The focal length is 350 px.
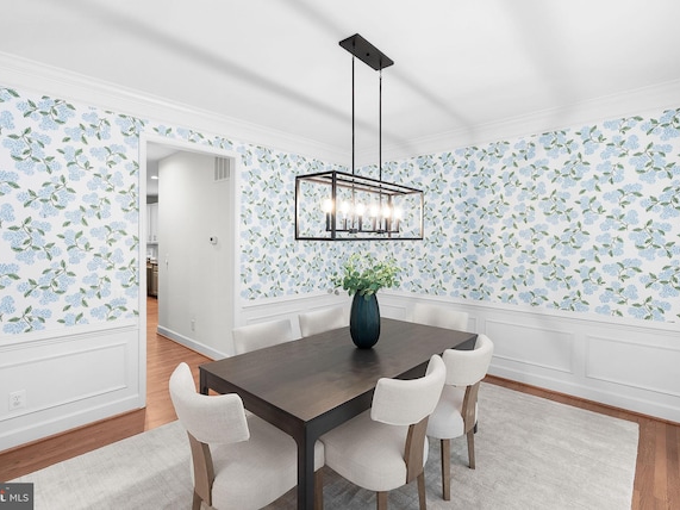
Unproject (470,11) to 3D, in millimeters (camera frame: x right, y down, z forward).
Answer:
(702, -1309, 1919)

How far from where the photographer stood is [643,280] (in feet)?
10.0

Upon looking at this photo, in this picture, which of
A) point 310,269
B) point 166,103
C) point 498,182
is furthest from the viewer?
point 310,269

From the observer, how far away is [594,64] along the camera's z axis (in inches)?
99.7

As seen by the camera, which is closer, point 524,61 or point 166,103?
point 524,61

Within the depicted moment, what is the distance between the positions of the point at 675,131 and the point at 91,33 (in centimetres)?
426

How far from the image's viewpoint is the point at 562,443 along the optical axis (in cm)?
258

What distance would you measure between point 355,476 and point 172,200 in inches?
184

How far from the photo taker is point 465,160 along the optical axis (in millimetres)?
4008

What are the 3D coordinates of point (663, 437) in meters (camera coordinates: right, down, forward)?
(2.44, 1.38, 2.72)

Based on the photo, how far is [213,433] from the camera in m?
1.36

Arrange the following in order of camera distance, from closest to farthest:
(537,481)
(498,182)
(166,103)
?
(537,481), (166,103), (498,182)

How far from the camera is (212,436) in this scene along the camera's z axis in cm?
136

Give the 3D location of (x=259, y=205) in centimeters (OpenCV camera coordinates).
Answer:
(-90, -55, 390)

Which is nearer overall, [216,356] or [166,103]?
[166,103]

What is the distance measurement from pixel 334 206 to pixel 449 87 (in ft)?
5.39

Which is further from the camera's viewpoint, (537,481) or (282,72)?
(282,72)

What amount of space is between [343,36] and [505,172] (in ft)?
7.83

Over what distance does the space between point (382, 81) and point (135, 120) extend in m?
2.08

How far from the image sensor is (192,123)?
3288mm

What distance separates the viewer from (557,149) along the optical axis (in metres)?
3.43

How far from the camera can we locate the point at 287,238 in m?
4.24

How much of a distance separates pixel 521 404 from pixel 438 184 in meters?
2.44
